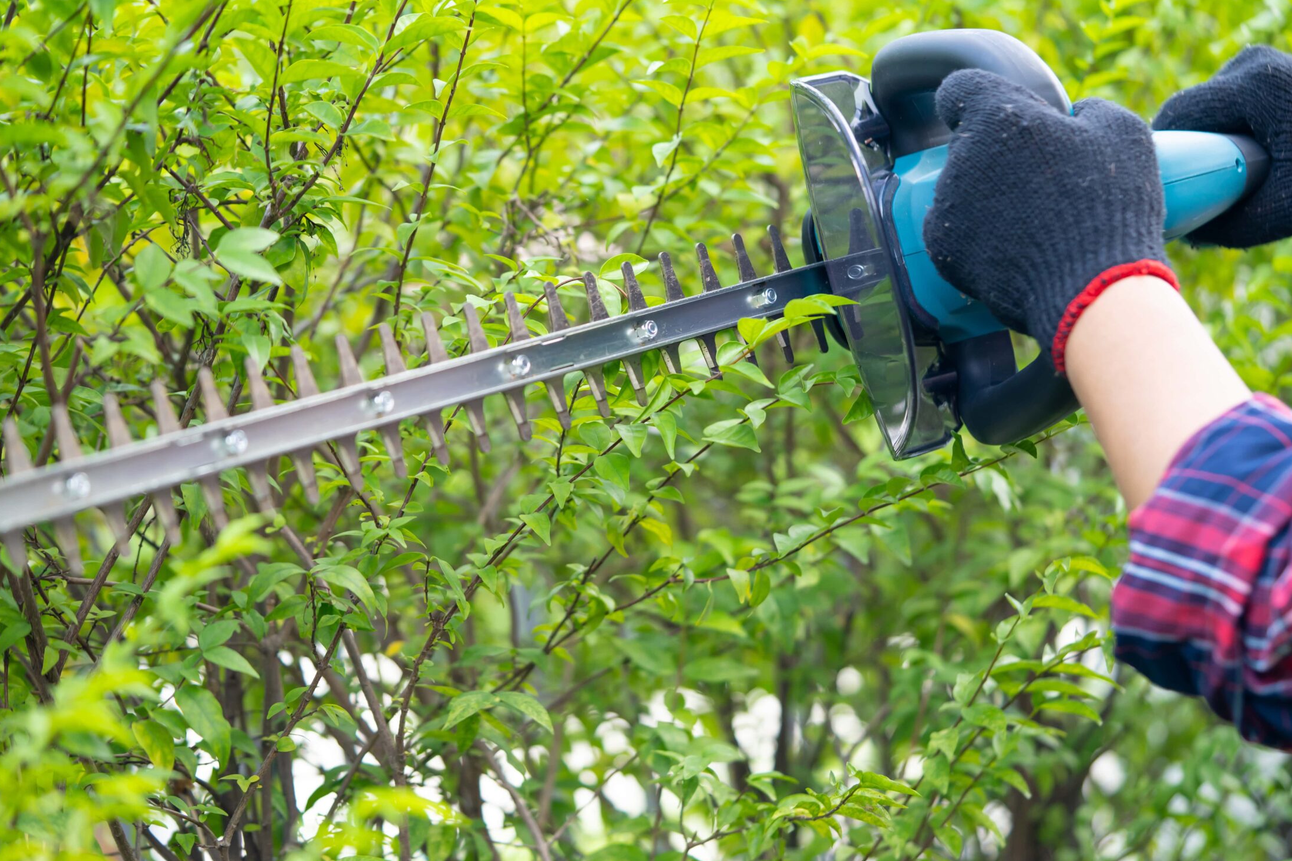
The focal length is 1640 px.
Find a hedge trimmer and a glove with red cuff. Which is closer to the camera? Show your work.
Hedge trimmer: at (847, 255), depth ≈ 104.7 cm
Glove with red cuff: at (1043, 205), depth ≈ 90.9 cm
Compare the depths: 90.9 < 104.7
Answer: glove with red cuff
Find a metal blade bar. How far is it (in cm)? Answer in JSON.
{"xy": [376, 403], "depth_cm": 90.0}
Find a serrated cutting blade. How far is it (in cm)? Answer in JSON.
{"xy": [394, 397], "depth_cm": 90.8}
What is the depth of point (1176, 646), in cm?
81.4
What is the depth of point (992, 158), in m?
0.930
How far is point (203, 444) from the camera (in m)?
0.846
